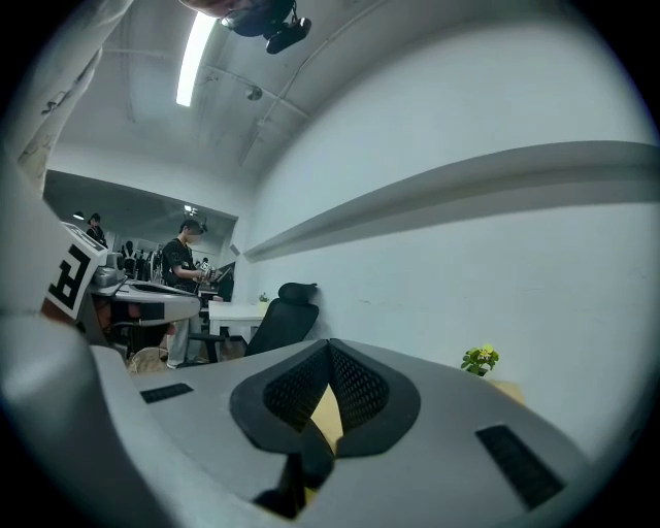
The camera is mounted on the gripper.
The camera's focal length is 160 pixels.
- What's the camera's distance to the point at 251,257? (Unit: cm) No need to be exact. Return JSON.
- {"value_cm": 253}
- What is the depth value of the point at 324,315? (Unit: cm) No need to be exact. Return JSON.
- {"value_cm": 100}
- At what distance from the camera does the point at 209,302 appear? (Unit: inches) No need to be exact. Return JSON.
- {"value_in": 55}
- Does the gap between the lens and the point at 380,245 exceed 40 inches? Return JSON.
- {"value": false}
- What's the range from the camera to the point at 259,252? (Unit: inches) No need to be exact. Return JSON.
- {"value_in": 86}
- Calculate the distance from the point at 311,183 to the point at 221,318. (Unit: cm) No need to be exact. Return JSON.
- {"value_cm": 121}
